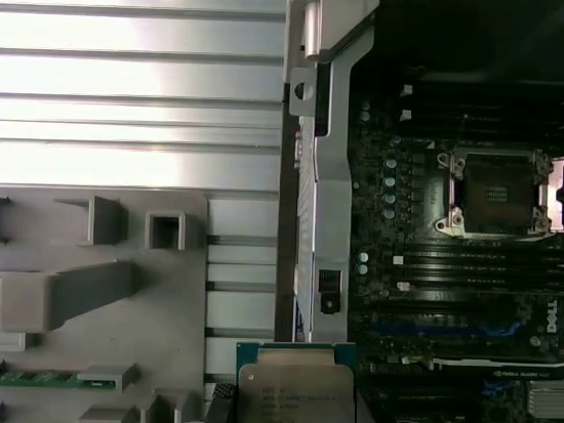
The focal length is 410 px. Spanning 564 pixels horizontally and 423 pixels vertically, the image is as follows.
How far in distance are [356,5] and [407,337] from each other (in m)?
0.249

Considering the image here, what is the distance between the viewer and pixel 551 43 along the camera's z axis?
0.274m

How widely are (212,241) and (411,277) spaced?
0.555 feet

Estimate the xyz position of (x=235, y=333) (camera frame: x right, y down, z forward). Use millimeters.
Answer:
(-40, 105, 345)

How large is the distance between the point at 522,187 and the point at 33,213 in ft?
1.353

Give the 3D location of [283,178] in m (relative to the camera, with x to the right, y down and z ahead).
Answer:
(0.001, -0.027, 0.337)

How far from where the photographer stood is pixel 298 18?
215mm

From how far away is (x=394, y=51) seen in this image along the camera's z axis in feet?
0.967

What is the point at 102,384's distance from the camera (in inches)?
12.33

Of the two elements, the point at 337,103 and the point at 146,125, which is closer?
the point at 337,103

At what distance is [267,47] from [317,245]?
240 millimetres

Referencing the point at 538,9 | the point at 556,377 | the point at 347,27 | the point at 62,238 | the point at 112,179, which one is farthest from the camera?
the point at 112,179

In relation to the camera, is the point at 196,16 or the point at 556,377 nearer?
the point at 556,377

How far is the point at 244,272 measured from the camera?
13.73 inches

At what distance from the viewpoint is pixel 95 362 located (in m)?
0.336

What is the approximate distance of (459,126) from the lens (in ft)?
1.107

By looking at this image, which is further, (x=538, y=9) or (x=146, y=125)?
(x=146, y=125)

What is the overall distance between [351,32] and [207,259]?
22.0 cm

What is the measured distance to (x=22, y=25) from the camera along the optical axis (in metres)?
0.360

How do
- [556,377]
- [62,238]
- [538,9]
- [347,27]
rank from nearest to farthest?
[347,27] < [538,9] < [556,377] < [62,238]

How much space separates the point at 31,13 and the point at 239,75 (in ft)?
0.629

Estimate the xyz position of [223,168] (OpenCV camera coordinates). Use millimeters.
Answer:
(-51, -37, 354)

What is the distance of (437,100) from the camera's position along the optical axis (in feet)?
1.108
